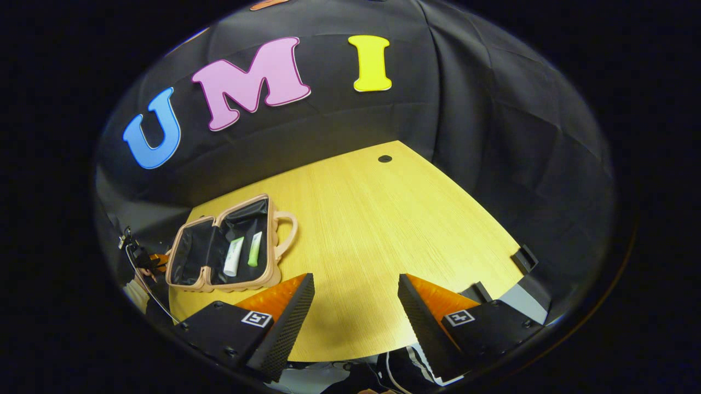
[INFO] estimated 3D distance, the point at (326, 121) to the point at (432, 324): 64 cm.
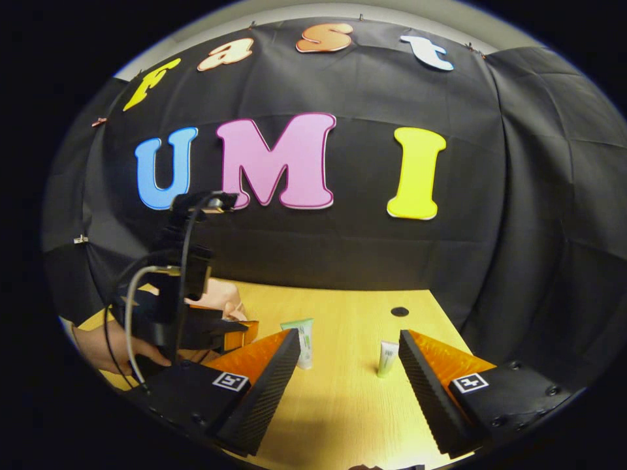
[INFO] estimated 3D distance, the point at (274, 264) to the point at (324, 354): 36 cm.
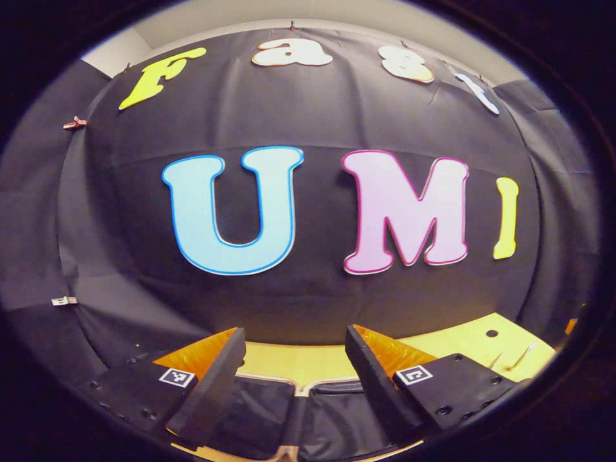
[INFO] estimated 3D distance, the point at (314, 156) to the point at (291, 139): 7 cm.
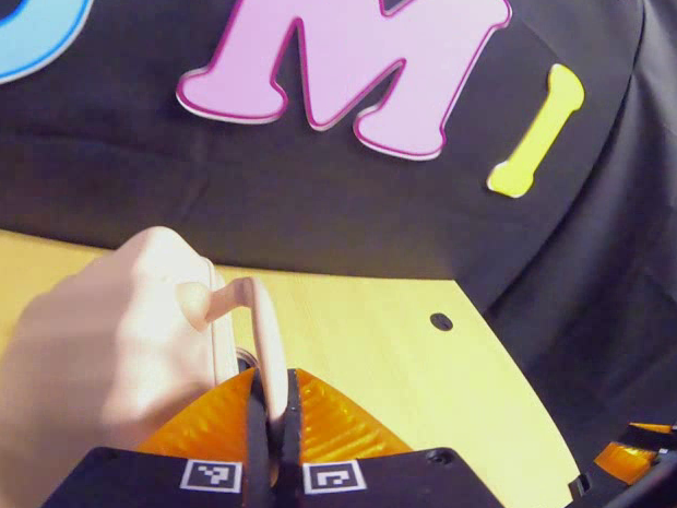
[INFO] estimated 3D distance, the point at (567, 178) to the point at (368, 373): 62 cm.
